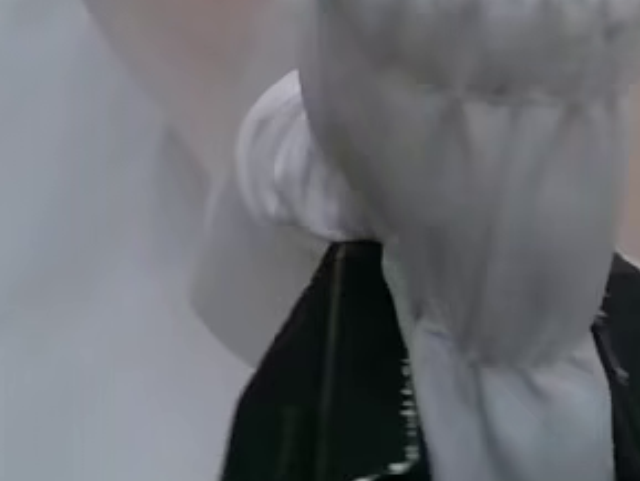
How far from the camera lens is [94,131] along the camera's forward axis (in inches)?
10.49

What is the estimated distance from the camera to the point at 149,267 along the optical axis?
0.826 ft

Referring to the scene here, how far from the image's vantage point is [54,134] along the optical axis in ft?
0.87

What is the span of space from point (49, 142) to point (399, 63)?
22.3cm

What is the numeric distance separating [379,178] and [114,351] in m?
0.19

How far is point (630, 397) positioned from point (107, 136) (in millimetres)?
227

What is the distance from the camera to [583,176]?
0.06 meters

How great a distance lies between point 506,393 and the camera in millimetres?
60

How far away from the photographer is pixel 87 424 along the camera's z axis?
0.23 m

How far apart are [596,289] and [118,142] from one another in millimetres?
221

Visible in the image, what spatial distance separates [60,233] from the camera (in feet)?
0.83

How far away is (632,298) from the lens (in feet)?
0.22

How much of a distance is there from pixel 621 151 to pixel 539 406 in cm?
1.9

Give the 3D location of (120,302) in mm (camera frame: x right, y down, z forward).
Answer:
(-54, 16, 247)

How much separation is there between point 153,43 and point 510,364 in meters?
0.10

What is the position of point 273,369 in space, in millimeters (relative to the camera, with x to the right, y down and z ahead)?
(-3, 9, 63)

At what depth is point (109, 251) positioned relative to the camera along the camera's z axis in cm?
25.2

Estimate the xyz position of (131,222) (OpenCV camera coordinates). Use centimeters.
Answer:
(-5.3, -0.6, 25.7)
